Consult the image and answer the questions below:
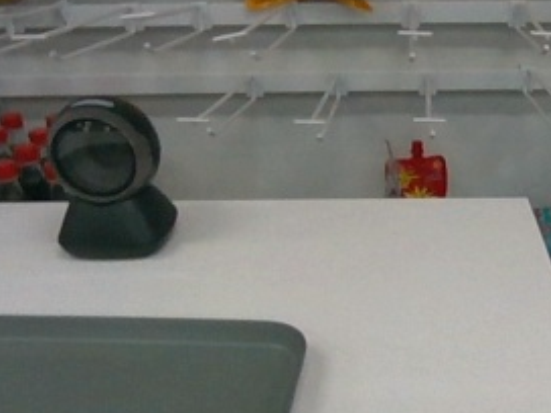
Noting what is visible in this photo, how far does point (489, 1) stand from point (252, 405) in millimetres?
840

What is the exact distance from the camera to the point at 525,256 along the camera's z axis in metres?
0.698

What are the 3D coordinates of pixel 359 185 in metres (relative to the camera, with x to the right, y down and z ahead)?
(0.136, -0.034, 1.311)

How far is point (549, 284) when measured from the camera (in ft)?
2.130

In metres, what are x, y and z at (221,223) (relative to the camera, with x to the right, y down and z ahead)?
(-0.049, 0.018, 0.798)

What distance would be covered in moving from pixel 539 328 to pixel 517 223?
0.620ft

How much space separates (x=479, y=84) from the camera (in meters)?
1.218

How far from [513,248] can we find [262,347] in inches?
10.54

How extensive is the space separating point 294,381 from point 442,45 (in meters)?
0.800

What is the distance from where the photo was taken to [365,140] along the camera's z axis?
128.3 centimetres

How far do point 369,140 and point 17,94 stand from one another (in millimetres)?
532

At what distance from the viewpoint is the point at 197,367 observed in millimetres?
570

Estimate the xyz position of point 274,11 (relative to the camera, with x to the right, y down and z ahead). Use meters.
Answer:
(0.003, -0.275, 1.203)

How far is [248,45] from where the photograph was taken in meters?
1.246

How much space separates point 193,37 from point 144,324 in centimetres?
72.2

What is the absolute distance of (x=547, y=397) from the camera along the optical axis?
0.510 metres

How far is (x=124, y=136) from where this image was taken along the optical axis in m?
0.718

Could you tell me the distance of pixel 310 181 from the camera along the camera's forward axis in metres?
1.320
